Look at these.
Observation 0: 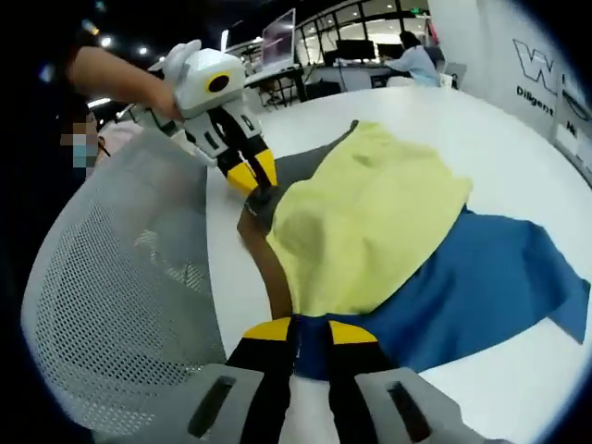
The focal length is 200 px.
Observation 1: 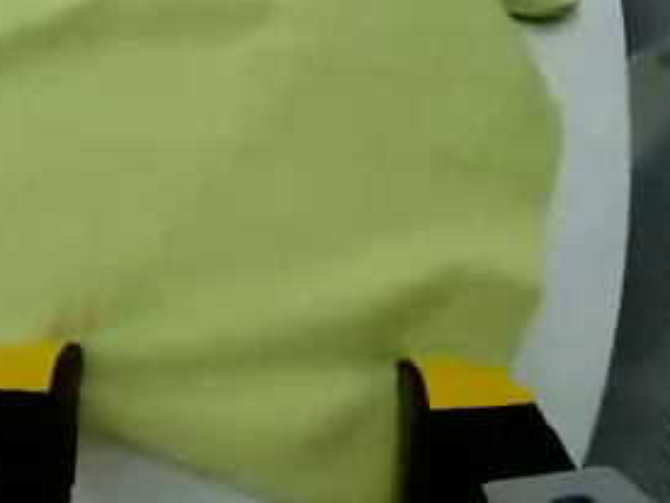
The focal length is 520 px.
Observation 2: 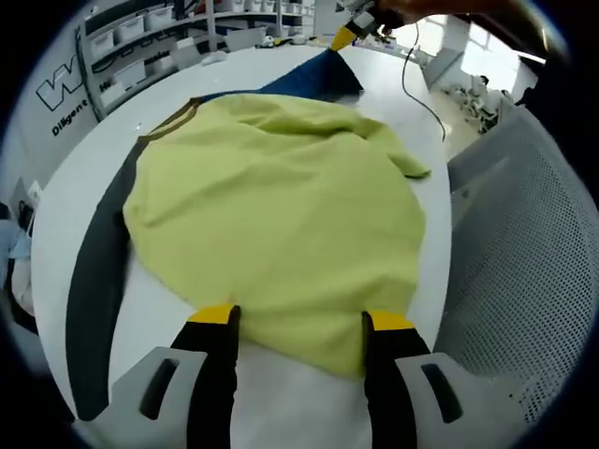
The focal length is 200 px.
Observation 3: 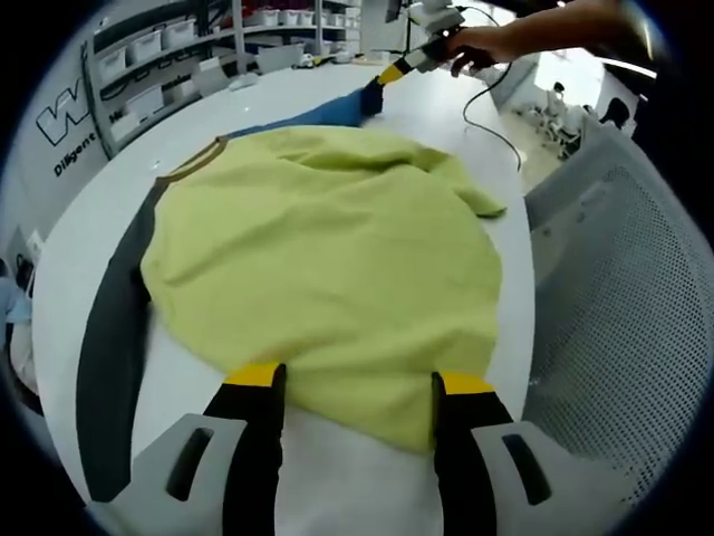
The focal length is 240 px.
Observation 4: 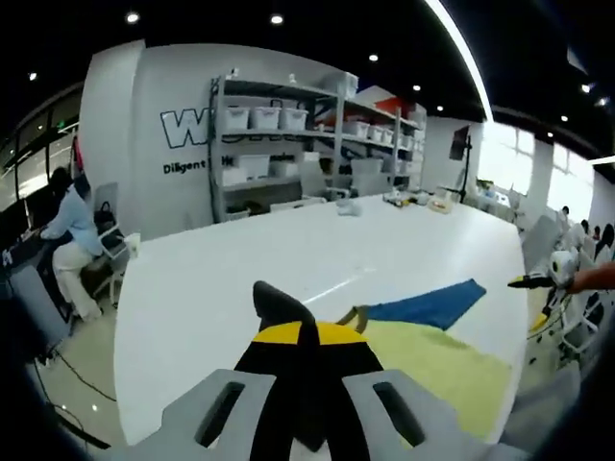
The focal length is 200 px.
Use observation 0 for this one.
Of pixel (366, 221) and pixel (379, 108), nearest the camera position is pixel (366, 221).
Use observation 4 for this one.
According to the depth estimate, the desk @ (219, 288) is 0.49 meters from the camera.
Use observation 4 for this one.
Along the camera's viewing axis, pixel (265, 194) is 2.66 meters out.
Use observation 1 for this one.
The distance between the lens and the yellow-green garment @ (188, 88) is 0.16 meters.
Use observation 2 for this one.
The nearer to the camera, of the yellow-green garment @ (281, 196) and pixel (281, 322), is pixel (281, 322).
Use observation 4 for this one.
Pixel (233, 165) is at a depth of 2.25 meters.
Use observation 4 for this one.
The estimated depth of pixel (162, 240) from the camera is 0.70 meters.
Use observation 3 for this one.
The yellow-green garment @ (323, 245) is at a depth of 0.17 meters.
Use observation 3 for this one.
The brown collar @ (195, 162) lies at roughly 0.26 meters from the camera.
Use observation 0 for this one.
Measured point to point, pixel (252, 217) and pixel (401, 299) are 0.15 meters apart.
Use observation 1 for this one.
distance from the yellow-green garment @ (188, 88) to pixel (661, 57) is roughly 0.24 meters
